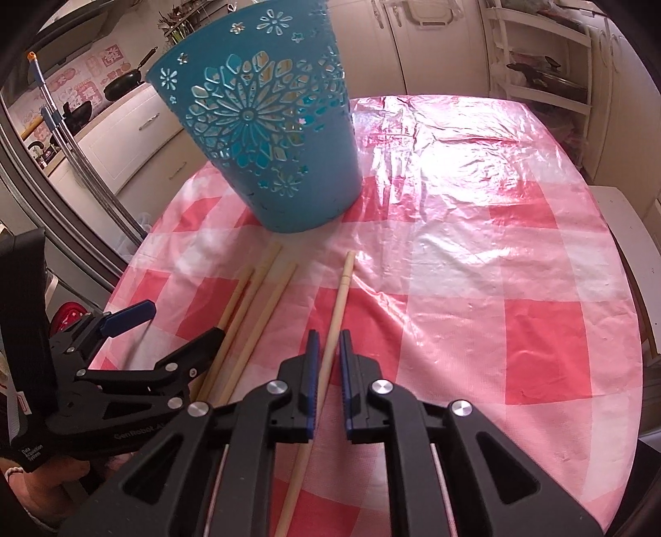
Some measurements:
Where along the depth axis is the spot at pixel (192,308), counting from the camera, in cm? ~18.0 cm
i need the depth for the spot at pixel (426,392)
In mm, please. ~101 mm
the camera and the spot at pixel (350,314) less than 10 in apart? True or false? True
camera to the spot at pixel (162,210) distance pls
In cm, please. ~104.9 cm
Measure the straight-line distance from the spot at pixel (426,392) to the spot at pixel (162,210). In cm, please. ~135.6 cm
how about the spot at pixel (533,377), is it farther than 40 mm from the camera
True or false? True
